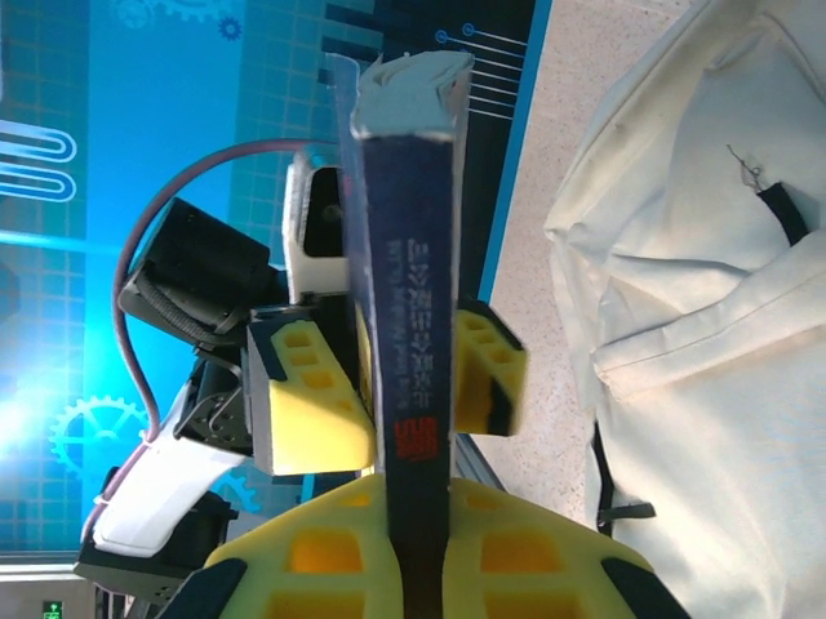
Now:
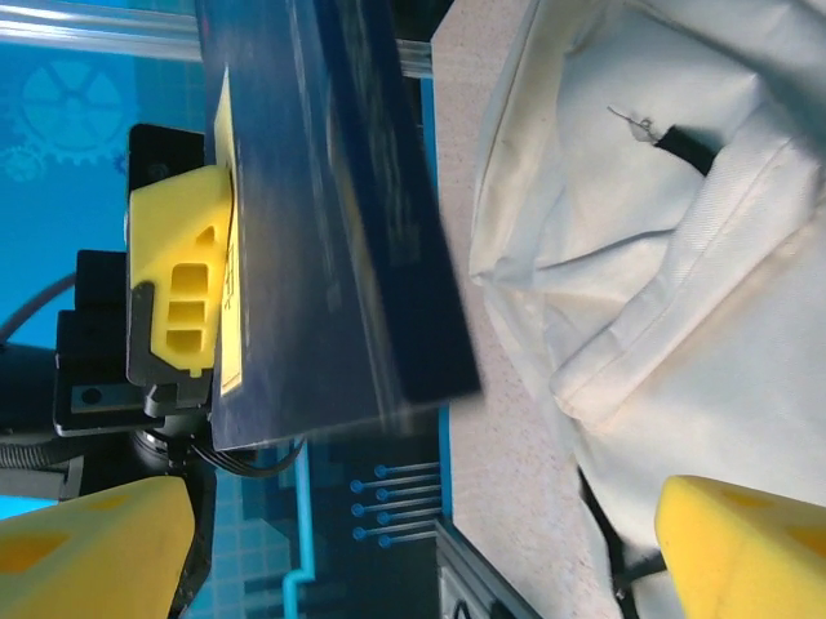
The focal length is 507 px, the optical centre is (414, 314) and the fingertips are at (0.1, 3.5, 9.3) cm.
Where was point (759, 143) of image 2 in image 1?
out of view
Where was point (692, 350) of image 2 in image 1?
[725, 372]
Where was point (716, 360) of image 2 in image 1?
[743, 388]
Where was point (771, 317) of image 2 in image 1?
[799, 373]
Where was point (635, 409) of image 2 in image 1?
[661, 397]
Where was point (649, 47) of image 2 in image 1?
[785, 100]
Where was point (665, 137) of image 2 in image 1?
[769, 190]
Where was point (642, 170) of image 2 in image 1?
[738, 209]
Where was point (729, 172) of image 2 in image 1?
[812, 253]
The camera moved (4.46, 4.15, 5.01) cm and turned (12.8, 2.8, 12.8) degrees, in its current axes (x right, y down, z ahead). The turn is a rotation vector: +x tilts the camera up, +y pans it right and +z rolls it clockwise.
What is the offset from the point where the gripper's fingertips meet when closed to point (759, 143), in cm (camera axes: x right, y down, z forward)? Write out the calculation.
Same point in image 1: out of view, so can't triangulate
Depth by eye ≈ 18.7 cm
Right of the camera ≈ 12.9 cm
Down from the camera ≈ -6.4 cm
Offset = (right, down, depth) - fingertips = (12.9, -6.4, 18.7) - (0.1, 3.5, 9.3) = (12.8, -9.9, 9.4) cm
If I closed now, would that point be between the fingertips? no
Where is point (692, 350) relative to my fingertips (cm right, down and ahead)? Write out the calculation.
Same point in image 1: (725, 372)
Lens distortion: small
With the camera's turn undone = (725, 372) rotated by (-12.8, -2.8, -12.8) degrees = (720, 417)
Parallax in y = 417 - 350 = 67 px
Pixels from centre = 417 - 314 = 103 px
Depth = (focal length * move down - pixels from centre * move ahead) / parallax = (507 * 4.15 - 103 * 5.01) / 67 = (2104.05 - 516.03) / 67 = 1588.02 / 67 = 23.7 cm
Right of the camera = (x - centre x) * depth / focal length = (692 - 414) * 23.7 / 507 = 13.0 cm
Down from the camera = (y - centre y) * depth / focal length = (350 - 314) * 23.7 / 507 = 1.7 cm
Offset = (right, down, depth) - fingertips = (13.0, 1.7, 23.7) - (0.1, 3.5, 9.3) = (12.9, -1.8, 14.4) cm
If I closed now, would that point be between the fingertips? no
